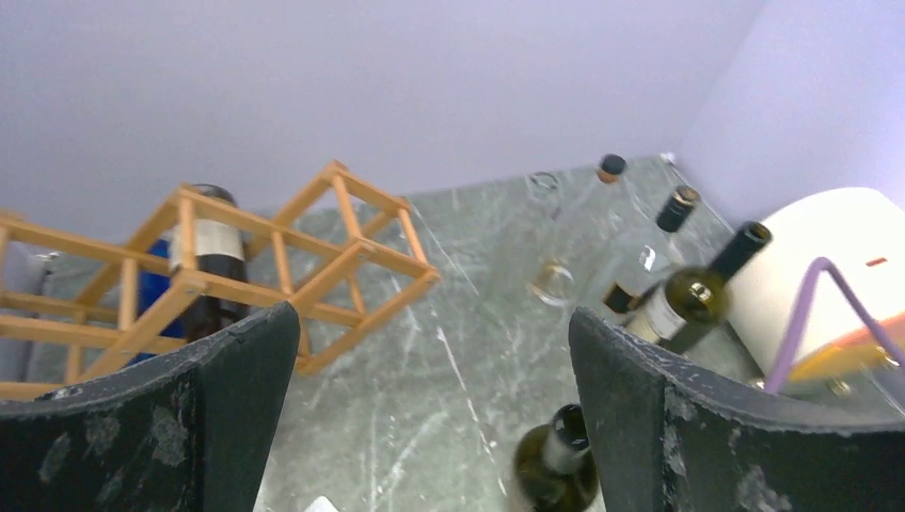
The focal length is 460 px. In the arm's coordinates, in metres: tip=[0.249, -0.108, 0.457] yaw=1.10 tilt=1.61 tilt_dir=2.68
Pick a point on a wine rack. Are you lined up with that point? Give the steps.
Wine rack: at (130, 336)
Going straight down, the gripper lands: below the picture
Gap right in the picture ≈ -0.256 m
Gap up in the picture ≈ 0.133 m
Picture right, in the arm's axes = (cos(yaw), sin(yaw)) = (cos(1.10), sin(1.10)) = (0.454, 0.891)
Picture up, in the arm's axes = (-sin(yaw), cos(yaw)) = (-0.891, 0.454)
Move = gap right × picture right + gap up × picture up = -0.256 × (0.454, 0.891) + 0.133 × (-0.891, 0.454) = (-0.235, -0.168) m
Goal = tip + move = (0.249, -0.108) + (-0.235, -0.168) = (0.014, -0.276) m
Length of the move = √((-0.235)² + (-0.168)²) = 0.289 m
Lined up (within 0.02 m)? 0.289 ≥ 0.02, so no
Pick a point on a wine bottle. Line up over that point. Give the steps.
Wine bottle: at (639, 251)
Going straight down, the gripper lands: below the picture
Gap right in the picture ≈ 0.252 m
Gap up in the picture ≈ 0.278 m
Picture right, in the arm's axes = (cos(yaw), sin(yaw)) = (cos(1.10), sin(1.10)) = (0.454, 0.891)
Picture up, in the arm's axes = (-sin(yaw), cos(yaw)) = (-0.891, 0.454)
Move = gap right × picture right + gap up × picture up = 0.252 × (0.454, 0.891) + 0.278 × (-0.891, 0.454) = (-0.133, 0.351) m
Goal = tip + move = (0.249, -0.108) + (-0.133, 0.351) = (0.116, 0.243) m
Length of the move = √((-0.133)² + 0.351²) = 0.375 m
Lined up before the move (within 0.02 m)? 0.375 ≥ 0.02, so no
